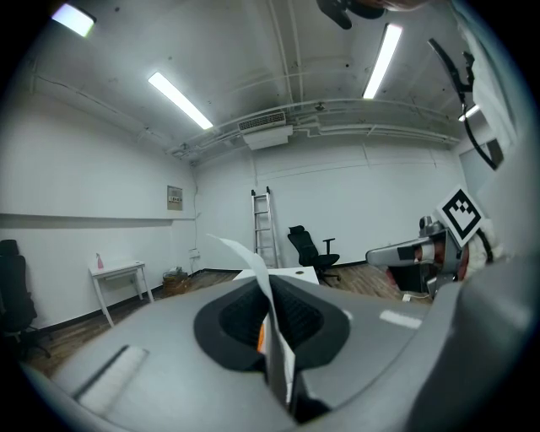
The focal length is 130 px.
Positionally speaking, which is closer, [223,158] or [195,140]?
[195,140]

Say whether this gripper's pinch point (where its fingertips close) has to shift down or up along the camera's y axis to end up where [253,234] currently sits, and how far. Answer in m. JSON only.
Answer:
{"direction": "down", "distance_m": 0.327}

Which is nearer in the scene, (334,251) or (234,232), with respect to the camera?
(334,251)

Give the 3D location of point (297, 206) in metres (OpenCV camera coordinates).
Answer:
(0.595, -0.166, 2.422)

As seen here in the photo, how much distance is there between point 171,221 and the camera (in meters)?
2.25

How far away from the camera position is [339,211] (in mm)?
2241

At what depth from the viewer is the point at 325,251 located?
2.28m

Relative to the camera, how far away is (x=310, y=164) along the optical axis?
2387 mm

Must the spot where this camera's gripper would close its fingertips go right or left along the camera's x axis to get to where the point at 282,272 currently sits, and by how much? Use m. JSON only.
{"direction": "right", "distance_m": 0.107}

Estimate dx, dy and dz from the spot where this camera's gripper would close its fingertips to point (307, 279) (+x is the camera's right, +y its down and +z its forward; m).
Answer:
(0.244, 0.348, 0.604)

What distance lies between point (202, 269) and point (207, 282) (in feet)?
2.33

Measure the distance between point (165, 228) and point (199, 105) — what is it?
234.3 cm

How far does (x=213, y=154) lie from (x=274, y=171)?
5.095 ft

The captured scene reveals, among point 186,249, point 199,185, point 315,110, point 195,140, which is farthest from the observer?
point 199,185

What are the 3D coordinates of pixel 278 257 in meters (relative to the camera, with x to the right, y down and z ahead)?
(0.242, 0.862, 2.460)

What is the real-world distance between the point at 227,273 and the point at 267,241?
1193mm

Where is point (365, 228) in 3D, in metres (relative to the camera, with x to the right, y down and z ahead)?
(1.934, 0.263, 2.111)

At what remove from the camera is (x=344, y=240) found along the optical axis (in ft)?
7.22

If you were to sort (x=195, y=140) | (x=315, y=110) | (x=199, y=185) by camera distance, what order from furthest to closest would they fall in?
(x=199, y=185)
(x=195, y=140)
(x=315, y=110)

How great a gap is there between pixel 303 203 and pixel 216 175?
2.07 metres

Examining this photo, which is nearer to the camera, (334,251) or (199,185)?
(334,251)

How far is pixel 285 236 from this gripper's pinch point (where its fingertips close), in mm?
2395

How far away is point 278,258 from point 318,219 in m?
1.09

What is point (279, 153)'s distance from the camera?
2528mm

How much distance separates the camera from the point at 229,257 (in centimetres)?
267.7

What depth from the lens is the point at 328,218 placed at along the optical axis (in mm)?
2284

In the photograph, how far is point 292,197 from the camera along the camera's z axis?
244.7 centimetres
